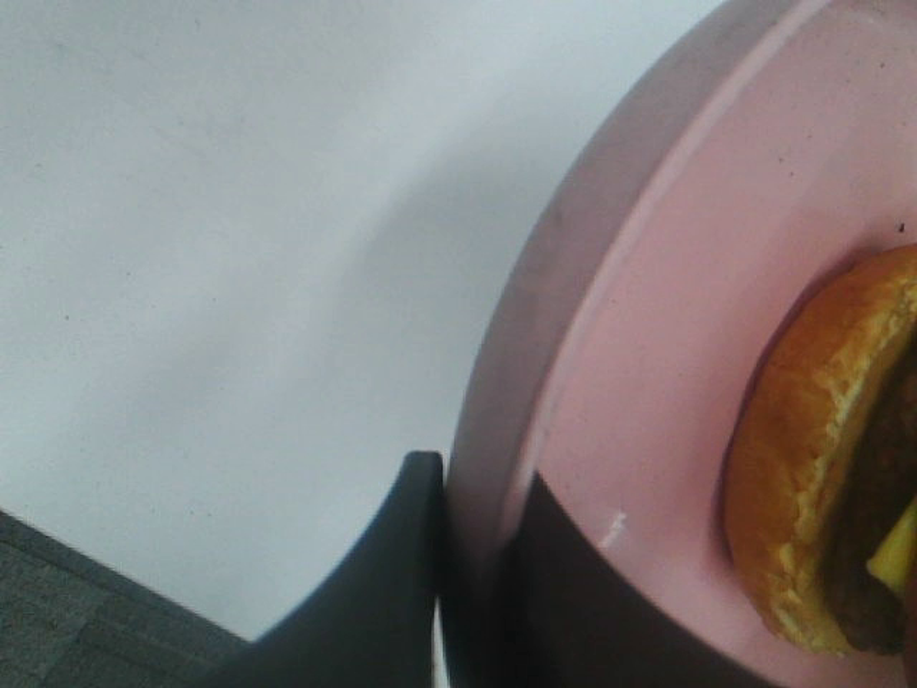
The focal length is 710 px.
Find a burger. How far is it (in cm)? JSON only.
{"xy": [840, 459], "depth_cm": 13.5}
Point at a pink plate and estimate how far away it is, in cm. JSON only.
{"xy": [645, 360], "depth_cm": 13.1}
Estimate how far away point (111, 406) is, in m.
0.234
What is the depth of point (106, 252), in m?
0.228
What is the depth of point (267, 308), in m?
0.262
